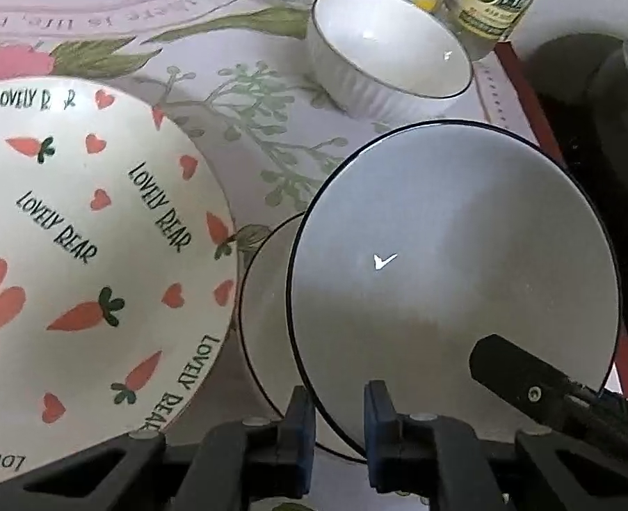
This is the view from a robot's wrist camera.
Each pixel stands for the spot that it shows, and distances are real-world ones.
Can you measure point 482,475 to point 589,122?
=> They're about 43.6 centimeters apart.
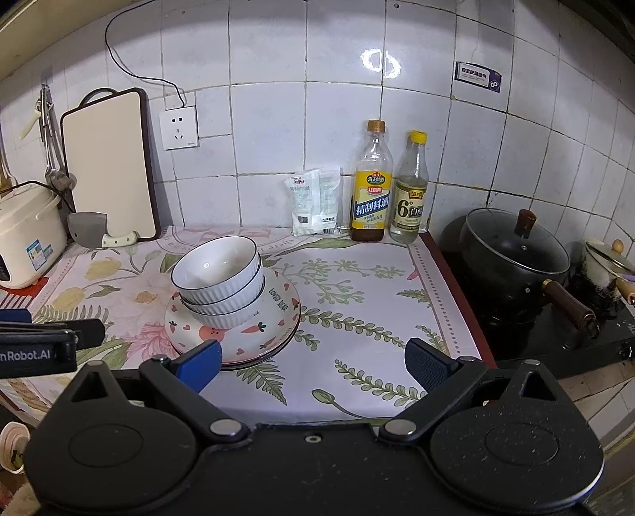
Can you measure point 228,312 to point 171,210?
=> They're about 43.2 centimeters apart.
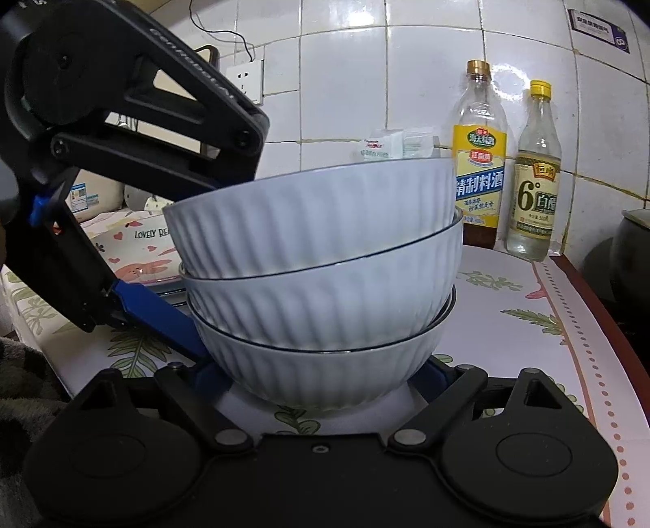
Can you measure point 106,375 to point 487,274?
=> They're about 31.4 centimeters apart.
